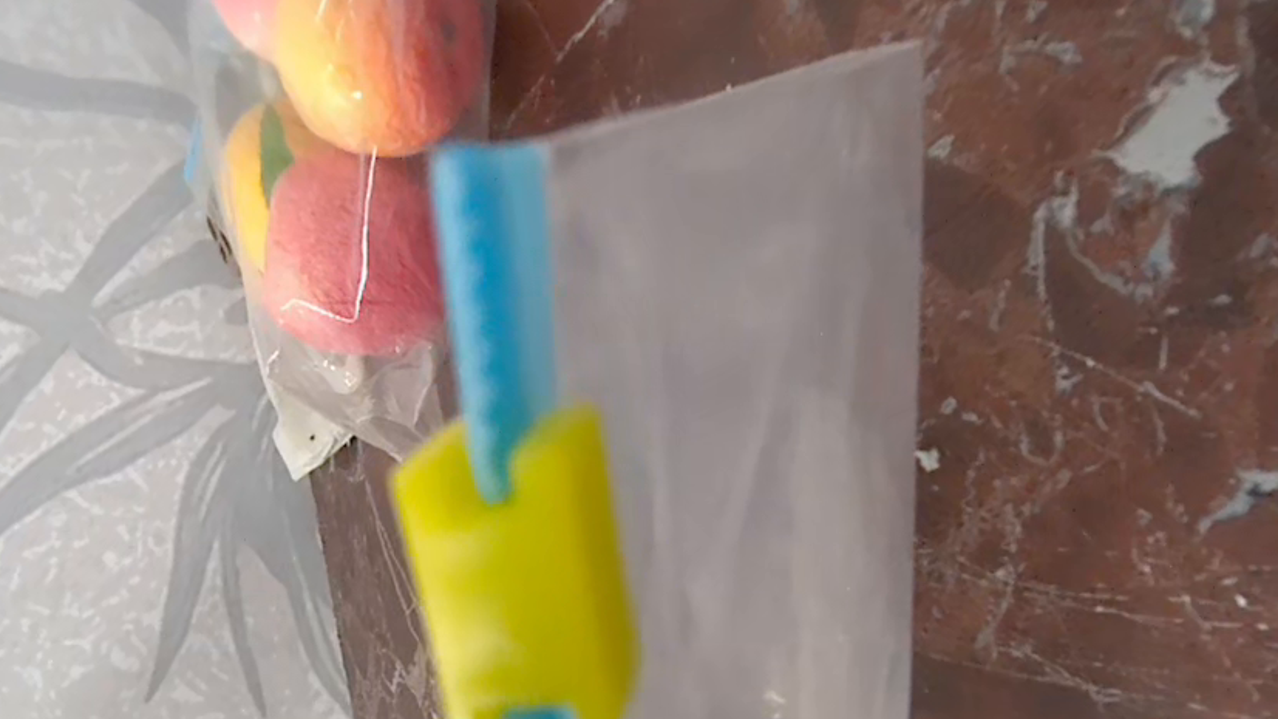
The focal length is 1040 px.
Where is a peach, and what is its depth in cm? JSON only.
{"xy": [380, 30], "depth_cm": 31.7}
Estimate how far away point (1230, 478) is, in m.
0.173
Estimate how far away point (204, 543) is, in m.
0.670
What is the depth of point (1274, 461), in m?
0.167
